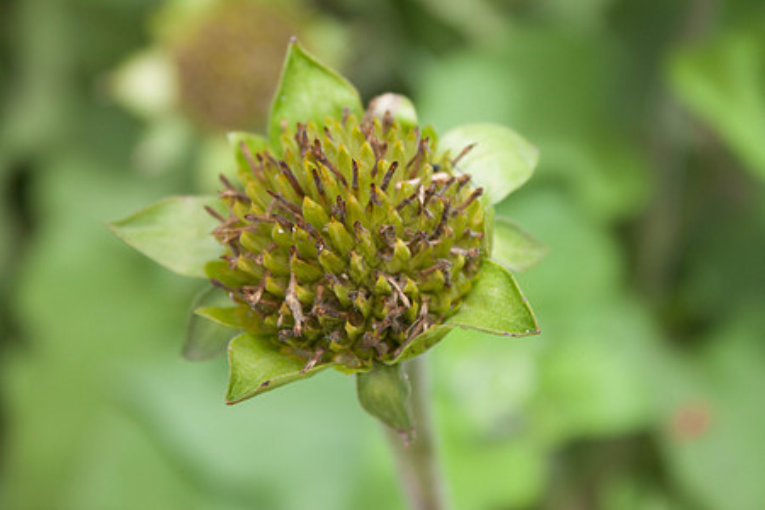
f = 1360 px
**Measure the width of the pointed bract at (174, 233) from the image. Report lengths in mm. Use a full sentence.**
To grasp the pointed bract at (174, 233), the gripper must open about 7 mm.

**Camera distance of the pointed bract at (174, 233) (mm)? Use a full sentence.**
The pointed bract at (174, 233) sits 131 mm from the camera.

